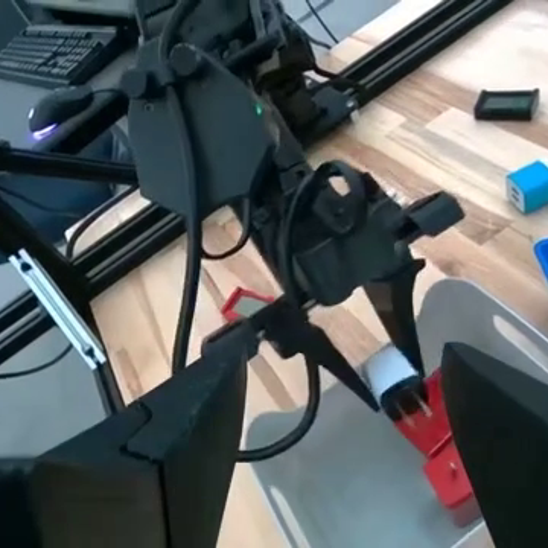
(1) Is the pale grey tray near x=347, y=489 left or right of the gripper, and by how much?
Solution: I'd say 0.025 m right.
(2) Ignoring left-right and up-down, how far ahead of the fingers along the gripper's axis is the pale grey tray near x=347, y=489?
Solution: 0.189 m from the fingertips.
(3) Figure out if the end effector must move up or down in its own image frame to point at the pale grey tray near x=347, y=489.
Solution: Shift down, then it points at the pale grey tray near x=347, y=489.
